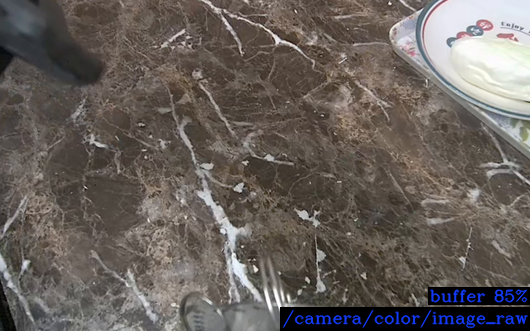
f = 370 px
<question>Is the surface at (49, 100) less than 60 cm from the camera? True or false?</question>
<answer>True.</answer>
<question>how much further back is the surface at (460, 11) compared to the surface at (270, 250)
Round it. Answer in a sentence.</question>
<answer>In this image, the surface at (460, 11) is behind the surface at (270, 250) by roughly 10 cm.</answer>
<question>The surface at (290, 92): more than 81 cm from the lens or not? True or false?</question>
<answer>False.</answer>
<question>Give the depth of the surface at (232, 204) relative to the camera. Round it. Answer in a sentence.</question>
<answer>The surface at (232, 204) lies at roughly 33 cm from the camera.</answer>
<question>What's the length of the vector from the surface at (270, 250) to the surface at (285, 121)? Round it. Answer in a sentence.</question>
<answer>Between the surface at (270, 250) and the surface at (285, 121), the distance is 13 cm.</answer>
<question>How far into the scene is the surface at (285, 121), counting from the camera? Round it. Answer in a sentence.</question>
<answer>The image puts the surface at (285, 121) at a depth of 37 cm.</answer>
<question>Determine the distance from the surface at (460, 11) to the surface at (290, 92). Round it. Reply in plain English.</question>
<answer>Straight-line distance, the surface at (460, 11) to the surface at (290, 92): 22 cm.</answer>
